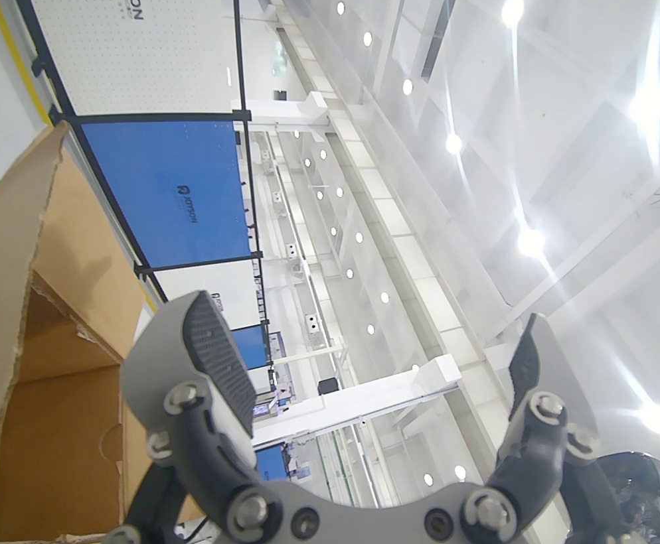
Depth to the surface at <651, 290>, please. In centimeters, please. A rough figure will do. About 298 centimeters
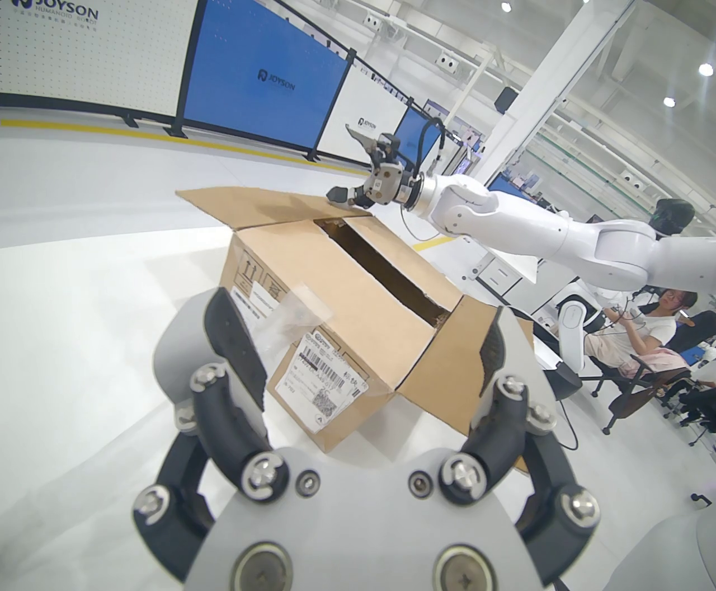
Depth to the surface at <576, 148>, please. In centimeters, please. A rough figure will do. About 493 centimeters
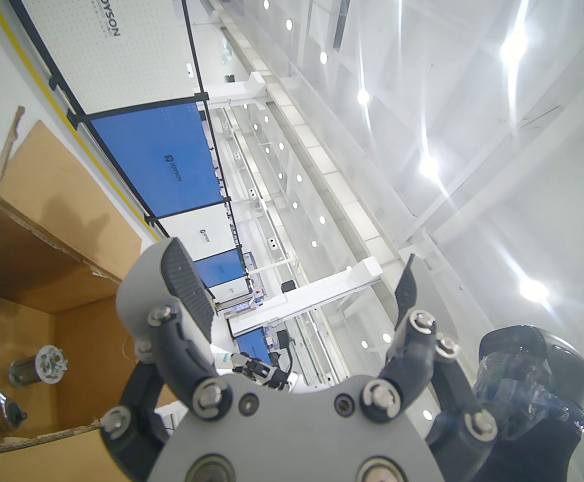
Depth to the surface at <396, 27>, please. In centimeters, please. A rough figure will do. About 390 centimeters
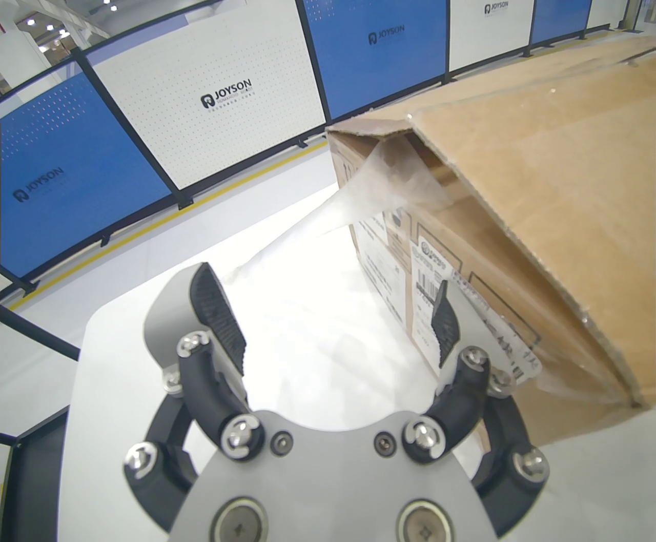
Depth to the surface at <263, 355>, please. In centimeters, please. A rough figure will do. About 26 centimeters
